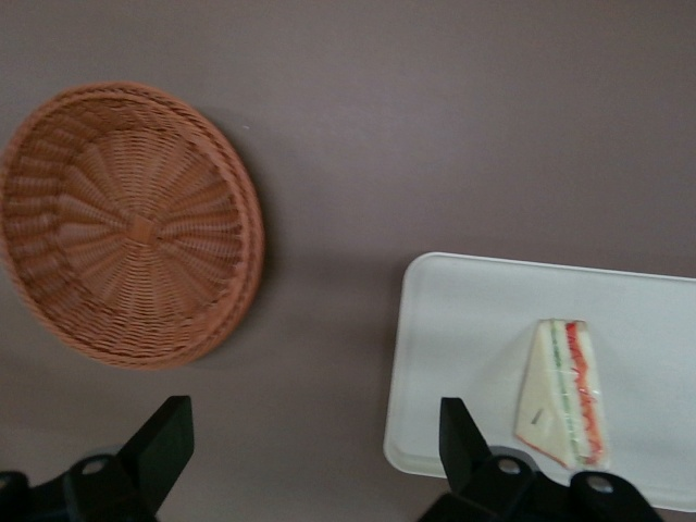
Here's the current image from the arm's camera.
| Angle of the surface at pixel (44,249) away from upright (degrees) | 34 |
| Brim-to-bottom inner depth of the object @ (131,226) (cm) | 5 |
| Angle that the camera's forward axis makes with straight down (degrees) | 12 |
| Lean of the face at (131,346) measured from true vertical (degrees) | 36 |
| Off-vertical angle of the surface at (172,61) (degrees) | 90 |
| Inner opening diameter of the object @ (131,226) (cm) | 27 |
